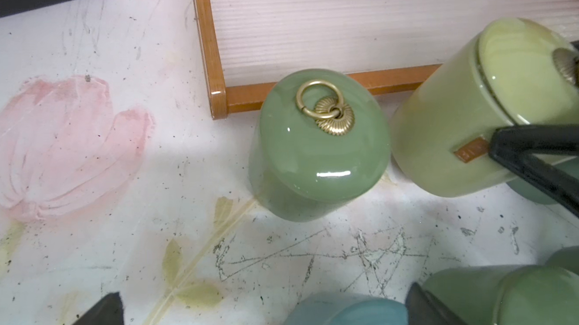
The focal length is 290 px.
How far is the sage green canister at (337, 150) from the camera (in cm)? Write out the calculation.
Physical size ≈ 7.3 cm
Edges: (255, 134), (389, 161)
Size in the image = sqrt((389 - 255)^2 + (161 - 134)^2) = 137 px
Depth = focal length * physical size / size in the image = 290 * 7.3 / 137 = 15.5 cm
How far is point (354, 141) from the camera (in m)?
0.150
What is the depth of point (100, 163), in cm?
21.2
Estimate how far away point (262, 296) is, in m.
0.195
